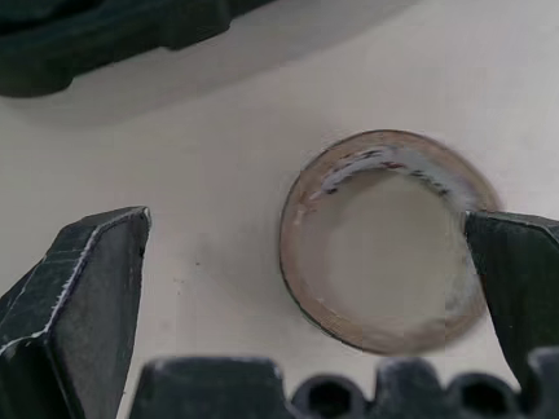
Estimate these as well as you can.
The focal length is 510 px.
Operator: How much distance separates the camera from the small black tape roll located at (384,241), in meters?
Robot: 0.125 m.
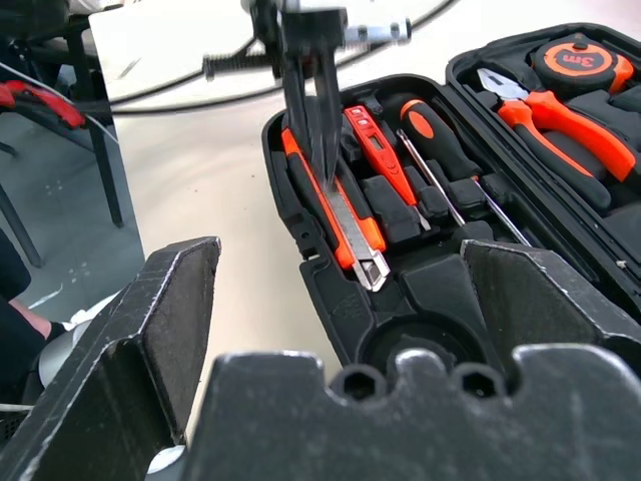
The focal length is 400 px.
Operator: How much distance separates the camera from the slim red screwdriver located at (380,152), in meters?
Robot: 0.266 m.
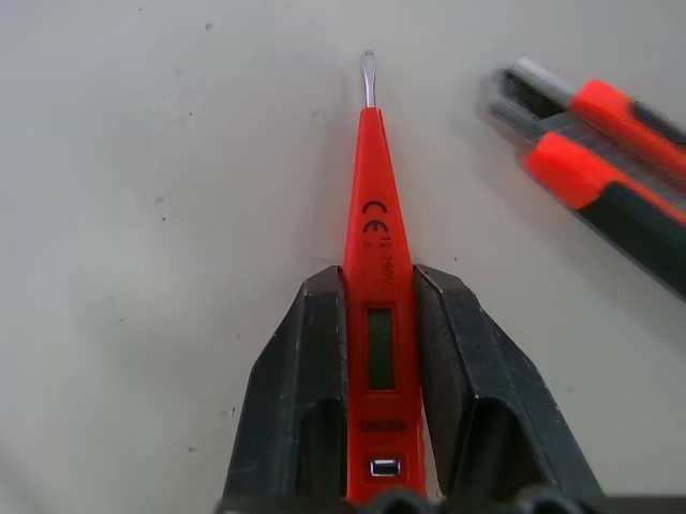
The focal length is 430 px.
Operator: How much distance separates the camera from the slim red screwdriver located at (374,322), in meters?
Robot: 0.087 m.
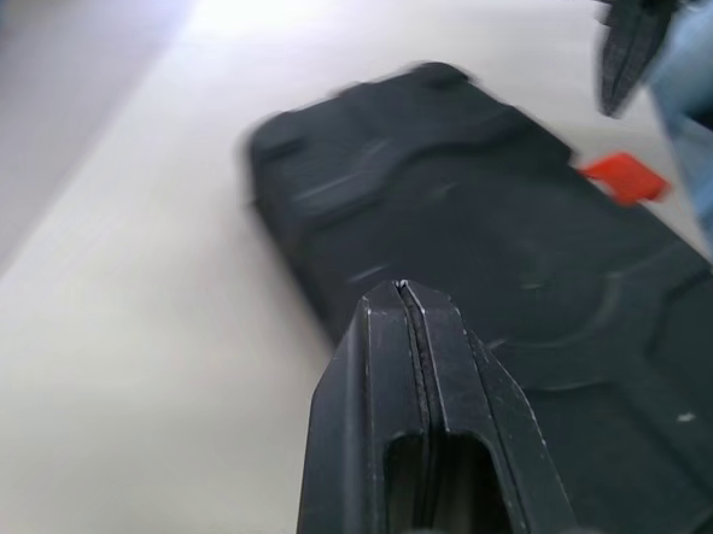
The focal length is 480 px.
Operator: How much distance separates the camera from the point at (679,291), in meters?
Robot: 0.166 m.
